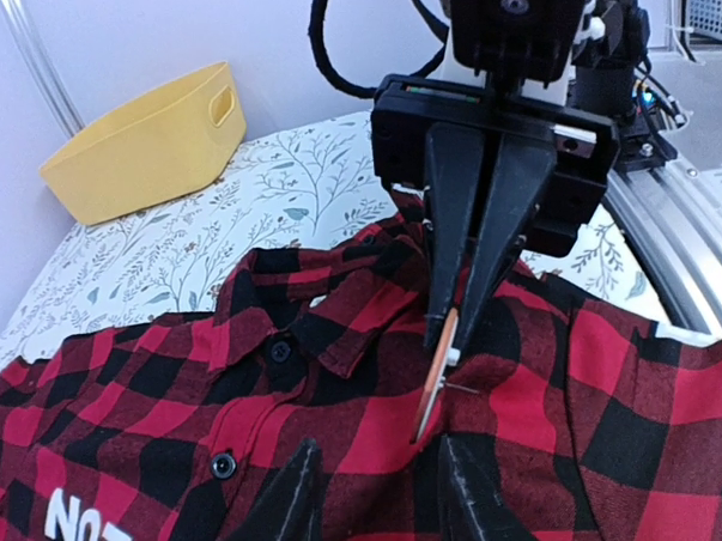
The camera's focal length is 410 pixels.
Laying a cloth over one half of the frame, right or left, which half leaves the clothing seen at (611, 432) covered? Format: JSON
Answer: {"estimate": "right"}
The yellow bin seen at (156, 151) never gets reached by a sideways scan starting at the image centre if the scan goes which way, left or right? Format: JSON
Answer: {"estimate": "right"}
